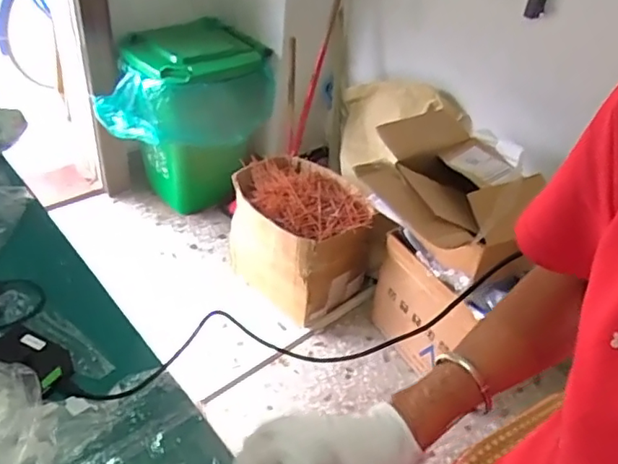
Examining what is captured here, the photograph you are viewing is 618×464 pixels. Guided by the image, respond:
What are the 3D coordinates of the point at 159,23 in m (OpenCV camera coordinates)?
(-0.522, -0.726, 1.928)

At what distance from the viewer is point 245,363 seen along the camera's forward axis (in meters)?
1.545

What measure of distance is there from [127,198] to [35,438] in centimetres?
159.9

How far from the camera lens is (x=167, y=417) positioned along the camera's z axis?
0.565 m

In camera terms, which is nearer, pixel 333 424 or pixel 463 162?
pixel 333 424

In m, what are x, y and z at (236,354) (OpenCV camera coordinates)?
(-0.203, 0.341, 1.548)

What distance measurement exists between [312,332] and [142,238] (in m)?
0.663

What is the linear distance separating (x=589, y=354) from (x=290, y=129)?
6.205 feet

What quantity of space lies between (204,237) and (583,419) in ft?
5.725

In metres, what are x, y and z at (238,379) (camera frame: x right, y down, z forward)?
(-0.187, 0.393, 1.477)

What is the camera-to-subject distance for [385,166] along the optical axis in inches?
55.45

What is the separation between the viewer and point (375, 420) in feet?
1.430

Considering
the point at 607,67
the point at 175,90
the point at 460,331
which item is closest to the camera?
the point at 460,331

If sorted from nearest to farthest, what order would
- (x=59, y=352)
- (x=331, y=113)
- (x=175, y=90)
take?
(x=59, y=352) → (x=175, y=90) → (x=331, y=113)

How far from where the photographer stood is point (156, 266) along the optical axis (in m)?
1.786

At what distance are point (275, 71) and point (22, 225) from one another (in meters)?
1.311

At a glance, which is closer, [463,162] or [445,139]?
[463,162]

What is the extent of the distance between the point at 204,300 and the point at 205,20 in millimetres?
1028

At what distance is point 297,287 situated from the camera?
1555 millimetres

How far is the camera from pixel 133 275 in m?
1.745

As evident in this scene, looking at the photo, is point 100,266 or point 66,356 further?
point 100,266

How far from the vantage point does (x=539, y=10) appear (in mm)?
1504

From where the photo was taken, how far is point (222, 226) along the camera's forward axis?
1956 millimetres
